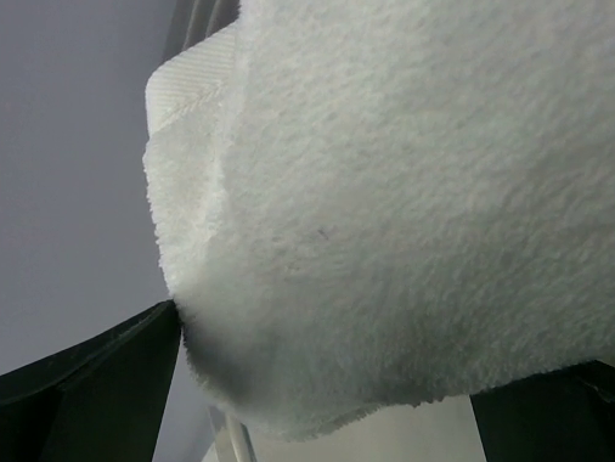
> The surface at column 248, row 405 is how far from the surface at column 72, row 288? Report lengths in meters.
0.160 meters.
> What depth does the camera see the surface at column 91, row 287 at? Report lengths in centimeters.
24.4 centimeters.
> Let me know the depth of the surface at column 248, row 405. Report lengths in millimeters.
117 millimeters.
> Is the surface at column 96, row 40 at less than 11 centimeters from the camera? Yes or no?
No.
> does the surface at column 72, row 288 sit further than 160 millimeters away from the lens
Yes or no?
Yes.
